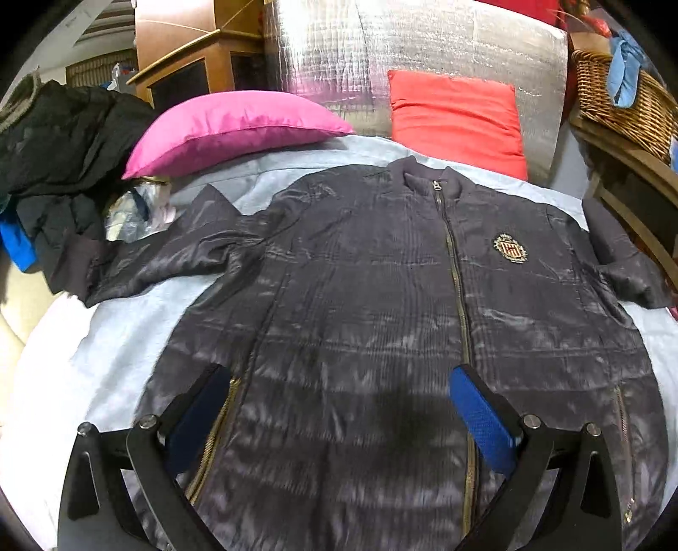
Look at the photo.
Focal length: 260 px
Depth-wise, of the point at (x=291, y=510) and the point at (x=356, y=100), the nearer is the point at (x=291, y=510).
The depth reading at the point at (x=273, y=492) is 11.8 centimeters.
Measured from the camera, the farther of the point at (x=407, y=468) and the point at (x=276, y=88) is the point at (x=276, y=88).
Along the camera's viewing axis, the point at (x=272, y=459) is 13.5 centimeters out.
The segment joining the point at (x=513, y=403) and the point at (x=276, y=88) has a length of 109.4 centimeters.
